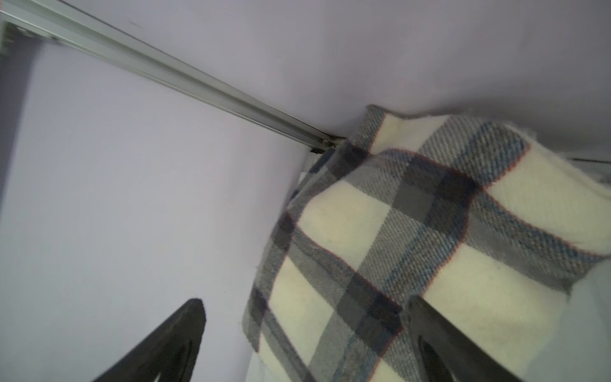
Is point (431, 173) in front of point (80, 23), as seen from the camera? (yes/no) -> Yes.
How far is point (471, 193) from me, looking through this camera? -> Approx. 0.158 m.
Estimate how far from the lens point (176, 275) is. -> Approx. 0.347 m.
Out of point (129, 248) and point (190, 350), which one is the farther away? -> Point (129, 248).
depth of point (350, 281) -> Approx. 0.209 m.
